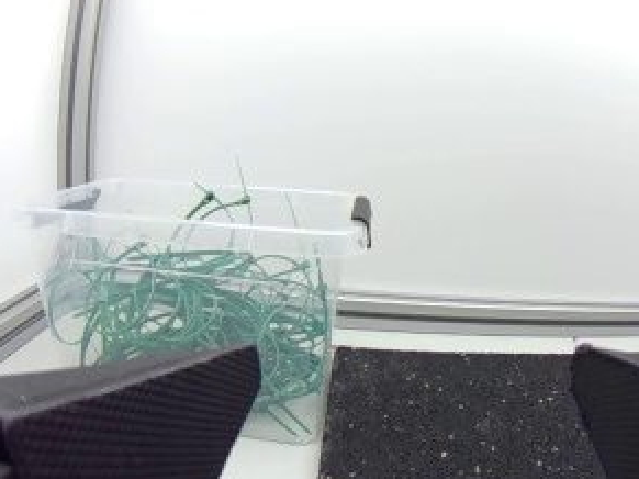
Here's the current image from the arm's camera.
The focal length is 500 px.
**Work out how far the spot at pixel (422, 266) is from the camera's viewpoint. Report lengths in centimeters. A rough figure will do.**
Somewhere near 63 centimeters.

**is the spot at pixel (86, 174) closer than 30 centimeters to the camera**
no

**Could you check which is nearer to the camera, the spot at pixel (200, 141) or the spot at pixel (42, 458)?**
The spot at pixel (42, 458) is nearer the lens.

